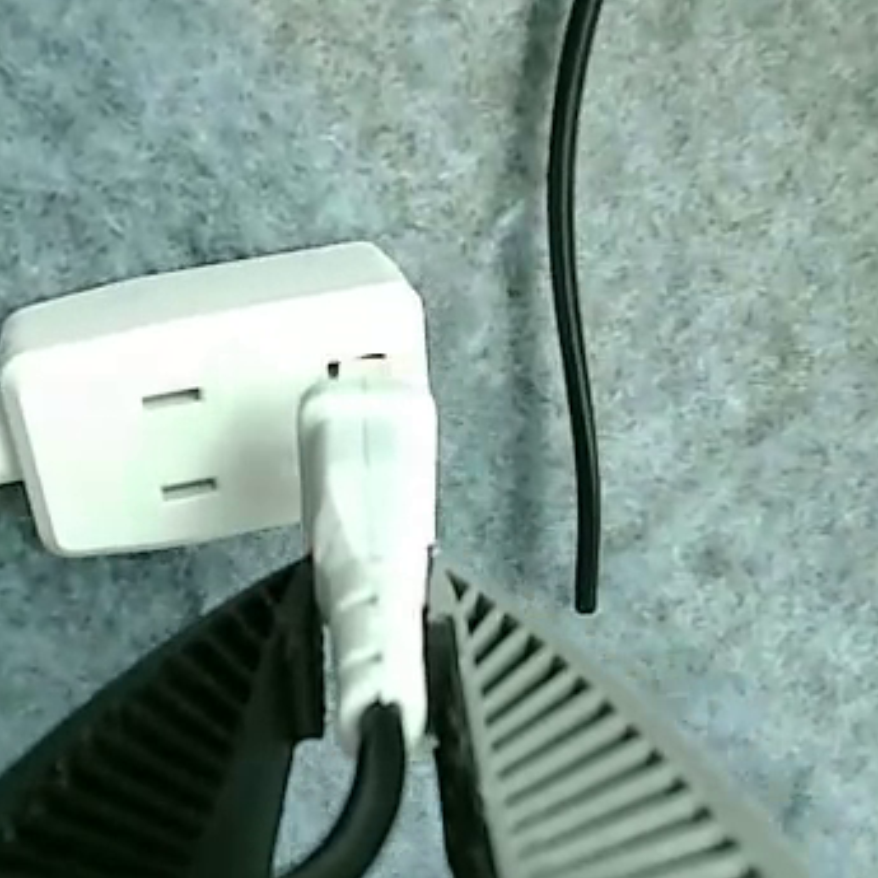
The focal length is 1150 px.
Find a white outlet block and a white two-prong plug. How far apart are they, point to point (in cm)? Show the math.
White outlet block: at (187, 403), depth ≈ 13.3 cm
White two-prong plug: at (367, 489), depth ≈ 11.6 cm
Gap in the image plane ≈ 2.3 cm
Depth gap = 13.3 - 11.6 = 1.7 cm
Distance = √(gap in the image plane² + depth gap²) = √(2.3² + 1.7²) = 2.9 cm
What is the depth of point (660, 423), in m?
0.176
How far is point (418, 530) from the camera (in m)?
0.117
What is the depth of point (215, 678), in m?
0.110
